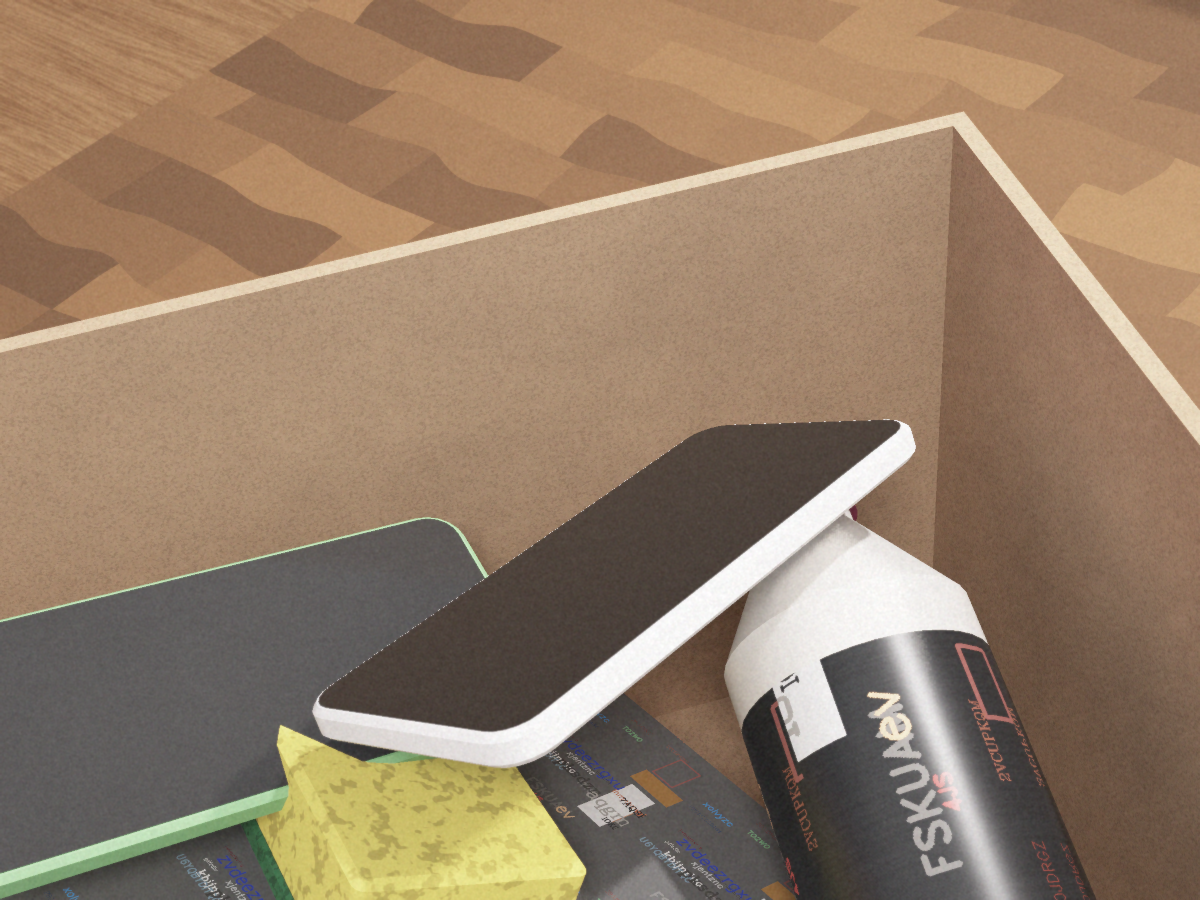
**Depth ordering question: the point at (246,271) in front of the point at (786,187) relative to the camera? True or false?**
False

**hey which is further back, the point at (1041,494) or the point at (573,890)**
My answer is the point at (1041,494).

**What's the camera depth reading for the phone at (609,593)?**
Roughly 399 millimeters.

**Could you estimate how far the bottle at (890,734) is from the camera?**
407 millimeters or so.

